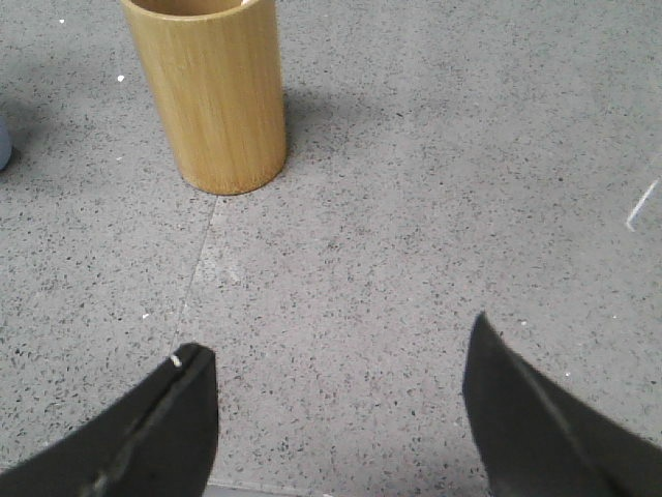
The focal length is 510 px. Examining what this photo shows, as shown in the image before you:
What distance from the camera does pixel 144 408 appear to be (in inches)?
3.32

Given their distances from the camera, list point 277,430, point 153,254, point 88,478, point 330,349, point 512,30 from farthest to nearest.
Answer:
point 512,30 > point 153,254 > point 330,349 > point 277,430 > point 88,478

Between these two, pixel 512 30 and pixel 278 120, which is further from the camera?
pixel 512 30

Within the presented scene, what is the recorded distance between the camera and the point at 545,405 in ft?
0.268

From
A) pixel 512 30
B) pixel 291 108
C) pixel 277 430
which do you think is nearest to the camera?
pixel 277 430

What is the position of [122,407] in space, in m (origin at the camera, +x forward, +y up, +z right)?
(0.085, -0.028, -0.034)

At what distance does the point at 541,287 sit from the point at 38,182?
343 mm

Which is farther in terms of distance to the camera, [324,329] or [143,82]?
[143,82]

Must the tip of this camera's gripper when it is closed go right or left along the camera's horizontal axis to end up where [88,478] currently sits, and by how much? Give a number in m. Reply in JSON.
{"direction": "left", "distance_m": 0.033}

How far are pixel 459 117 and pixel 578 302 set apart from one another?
168 millimetres

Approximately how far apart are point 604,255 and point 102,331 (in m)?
0.306

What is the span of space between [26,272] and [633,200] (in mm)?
397

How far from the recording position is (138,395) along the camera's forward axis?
0.089 meters

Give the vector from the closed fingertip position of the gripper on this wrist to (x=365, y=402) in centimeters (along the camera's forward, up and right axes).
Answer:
(15.3, -5.6, 1.7)

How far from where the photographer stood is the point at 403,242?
12.92 inches

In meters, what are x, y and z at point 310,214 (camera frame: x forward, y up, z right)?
(0.342, 0.015, -0.011)

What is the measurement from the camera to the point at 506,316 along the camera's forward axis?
0.297 metres

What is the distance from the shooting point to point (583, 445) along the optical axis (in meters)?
0.071

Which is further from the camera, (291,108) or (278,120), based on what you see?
(291,108)

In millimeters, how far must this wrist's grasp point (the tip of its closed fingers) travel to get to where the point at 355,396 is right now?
164

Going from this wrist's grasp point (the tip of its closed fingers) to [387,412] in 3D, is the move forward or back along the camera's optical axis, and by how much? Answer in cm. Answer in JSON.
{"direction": "forward", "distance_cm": 15.0}

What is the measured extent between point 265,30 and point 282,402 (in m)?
0.198

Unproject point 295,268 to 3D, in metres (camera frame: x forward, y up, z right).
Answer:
(0.318, -0.020, -0.020)

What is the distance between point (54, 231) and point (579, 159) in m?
0.365

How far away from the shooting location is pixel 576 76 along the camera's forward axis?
0.424 metres

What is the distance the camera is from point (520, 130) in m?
0.387

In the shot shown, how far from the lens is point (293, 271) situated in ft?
1.039
